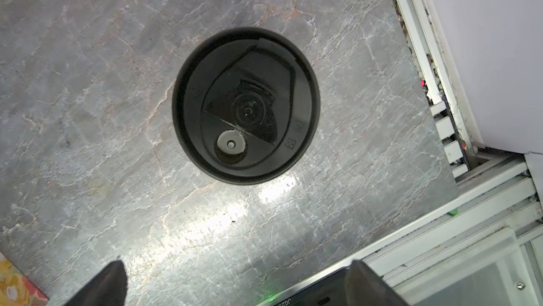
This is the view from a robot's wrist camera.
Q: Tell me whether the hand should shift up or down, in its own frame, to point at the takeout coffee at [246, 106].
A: Up
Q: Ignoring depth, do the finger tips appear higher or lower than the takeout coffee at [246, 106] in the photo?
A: Lower
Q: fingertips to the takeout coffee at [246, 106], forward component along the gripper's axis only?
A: 6.9 cm
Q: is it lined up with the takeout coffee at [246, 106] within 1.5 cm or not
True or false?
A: False
